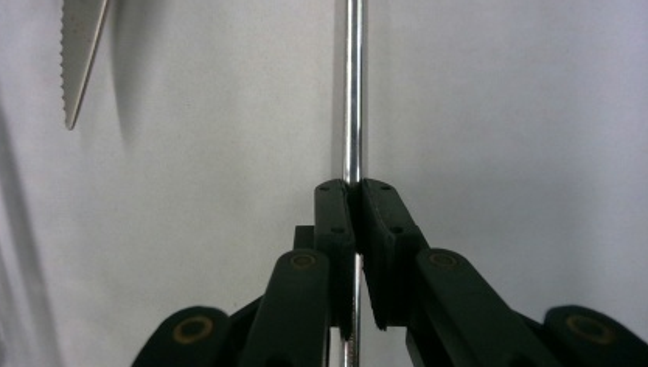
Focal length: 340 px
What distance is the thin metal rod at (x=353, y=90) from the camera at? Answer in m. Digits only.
0.106
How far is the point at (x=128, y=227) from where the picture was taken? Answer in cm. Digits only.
11.8
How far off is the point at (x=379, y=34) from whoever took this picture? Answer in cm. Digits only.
10.5
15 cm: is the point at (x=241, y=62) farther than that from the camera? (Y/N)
N
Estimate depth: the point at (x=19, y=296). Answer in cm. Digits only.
12.3
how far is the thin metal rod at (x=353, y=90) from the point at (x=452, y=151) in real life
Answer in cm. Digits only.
3.8
